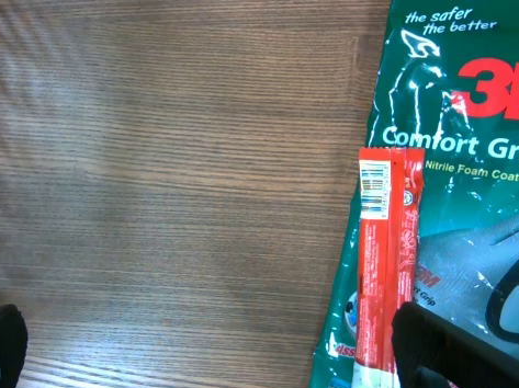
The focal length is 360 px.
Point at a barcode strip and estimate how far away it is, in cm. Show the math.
Position in the image: (375, 169)
Edge pixels: (375, 161), (375, 218)
Span in pixels = 218 − 161 = 57 px
True span ≈ 3.1 cm
Depth = focal length × true span / span in pixels = 360 × 3.1 / 57 = 19.6 cm
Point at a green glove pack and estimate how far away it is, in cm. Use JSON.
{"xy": [467, 94], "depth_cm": 18.1}
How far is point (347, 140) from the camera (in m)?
0.212
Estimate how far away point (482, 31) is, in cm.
18.1
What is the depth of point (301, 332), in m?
0.220
